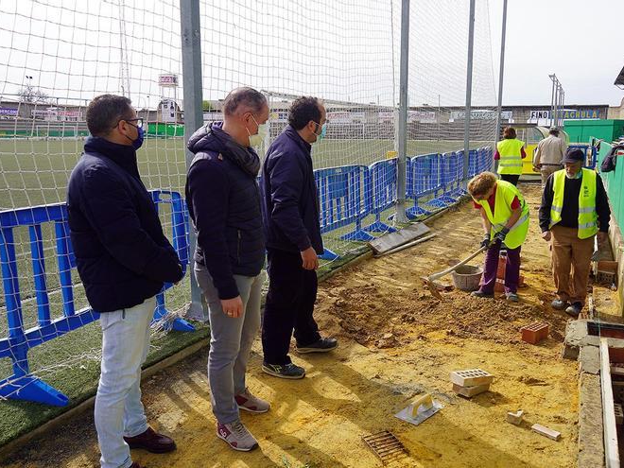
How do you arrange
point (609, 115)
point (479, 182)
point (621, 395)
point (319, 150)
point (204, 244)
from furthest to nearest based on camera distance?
point (609, 115)
point (319, 150)
point (479, 182)
point (621, 395)
point (204, 244)

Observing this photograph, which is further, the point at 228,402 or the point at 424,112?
the point at 424,112

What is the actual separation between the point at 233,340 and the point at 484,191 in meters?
3.31

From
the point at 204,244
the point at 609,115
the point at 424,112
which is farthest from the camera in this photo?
the point at 609,115

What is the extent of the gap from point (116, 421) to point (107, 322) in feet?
1.65

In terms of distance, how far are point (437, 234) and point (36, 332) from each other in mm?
7099

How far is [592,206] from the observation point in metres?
5.21

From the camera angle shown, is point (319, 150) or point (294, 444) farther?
point (319, 150)

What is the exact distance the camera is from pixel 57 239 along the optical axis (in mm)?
3864

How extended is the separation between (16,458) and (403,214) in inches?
294

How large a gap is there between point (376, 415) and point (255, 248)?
1417 millimetres

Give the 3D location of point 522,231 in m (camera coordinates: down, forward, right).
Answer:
(-0.03, 5.50, 2.18)

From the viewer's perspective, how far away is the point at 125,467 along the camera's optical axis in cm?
275

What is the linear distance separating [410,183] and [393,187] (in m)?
1.32

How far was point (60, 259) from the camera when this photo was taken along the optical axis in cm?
387

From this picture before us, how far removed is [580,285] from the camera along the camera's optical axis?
5.45m

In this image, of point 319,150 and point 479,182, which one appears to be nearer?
point 479,182

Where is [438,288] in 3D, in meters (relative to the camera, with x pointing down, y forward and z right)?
(0.63, 6.17, 1.46)

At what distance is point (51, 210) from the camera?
3798 mm

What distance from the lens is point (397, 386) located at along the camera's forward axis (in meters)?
3.91

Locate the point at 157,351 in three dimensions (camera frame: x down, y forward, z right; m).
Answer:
(0.93, 4.32, -1.22)

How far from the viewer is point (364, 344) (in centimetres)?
471

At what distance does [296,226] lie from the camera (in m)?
3.59
